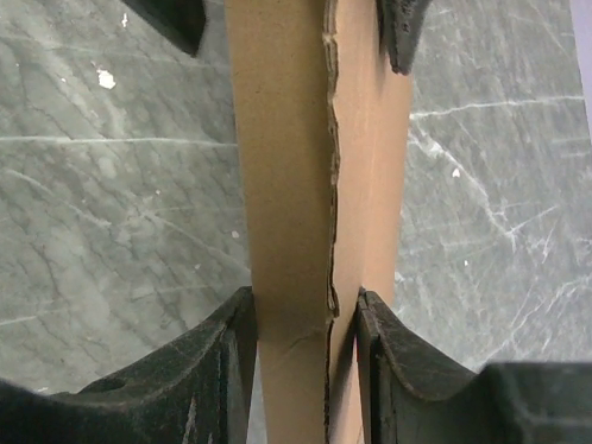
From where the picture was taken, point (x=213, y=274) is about 25.4 cm away.
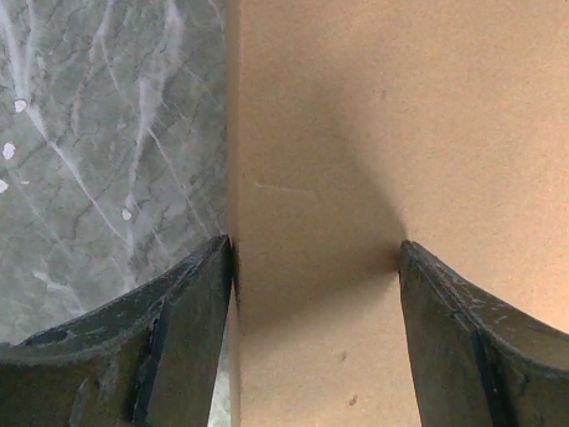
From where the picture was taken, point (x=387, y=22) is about 12.7 cm away.
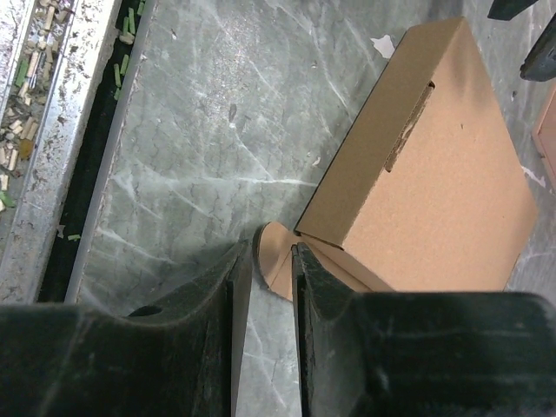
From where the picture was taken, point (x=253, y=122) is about 14.4 cm away.
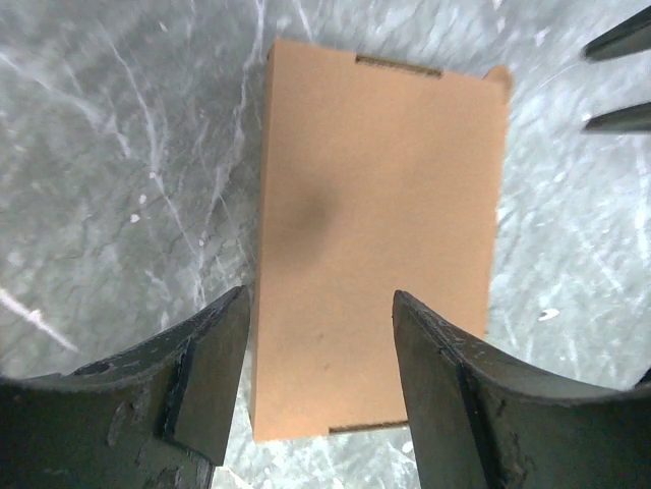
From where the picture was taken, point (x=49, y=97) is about 18.8 cm away.
